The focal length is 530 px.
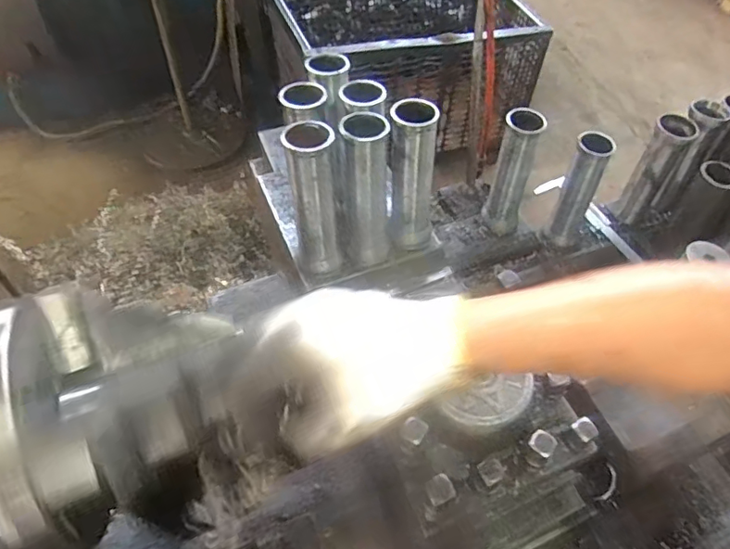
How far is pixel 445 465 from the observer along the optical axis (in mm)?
404

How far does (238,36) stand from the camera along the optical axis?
6.917 ft

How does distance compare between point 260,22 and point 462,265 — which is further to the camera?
point 260,22

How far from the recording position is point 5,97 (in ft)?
6.84

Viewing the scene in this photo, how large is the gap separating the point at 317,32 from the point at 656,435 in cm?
199.0

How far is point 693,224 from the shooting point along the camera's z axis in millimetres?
727

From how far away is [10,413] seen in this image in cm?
39.5

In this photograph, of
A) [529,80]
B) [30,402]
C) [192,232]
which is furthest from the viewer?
[529,80]

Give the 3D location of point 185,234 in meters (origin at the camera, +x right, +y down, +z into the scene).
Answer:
(-0.429, -0.104, 1.371)

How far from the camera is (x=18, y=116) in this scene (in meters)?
2.13

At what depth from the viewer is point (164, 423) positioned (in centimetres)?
45.2

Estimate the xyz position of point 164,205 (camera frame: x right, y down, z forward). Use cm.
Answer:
(-51.3, -18.6, 146.6)

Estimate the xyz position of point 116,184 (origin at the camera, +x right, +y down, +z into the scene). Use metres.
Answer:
(-0.873, -0.332, 2.022)

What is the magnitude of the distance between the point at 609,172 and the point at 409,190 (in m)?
2.11

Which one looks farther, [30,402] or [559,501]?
[559,501]

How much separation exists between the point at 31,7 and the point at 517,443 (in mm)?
2248

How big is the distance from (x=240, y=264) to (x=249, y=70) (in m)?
1.08

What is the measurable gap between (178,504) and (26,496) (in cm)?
22.2

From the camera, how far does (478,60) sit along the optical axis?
2.370 feet

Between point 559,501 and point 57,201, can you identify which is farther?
point 57,201

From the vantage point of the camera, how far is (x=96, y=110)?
2206 millimetres

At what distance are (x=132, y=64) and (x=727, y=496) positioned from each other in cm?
230.8

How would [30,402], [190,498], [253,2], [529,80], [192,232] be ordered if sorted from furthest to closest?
[253,2], [529,80], [192,232], [190,498], [30,402]
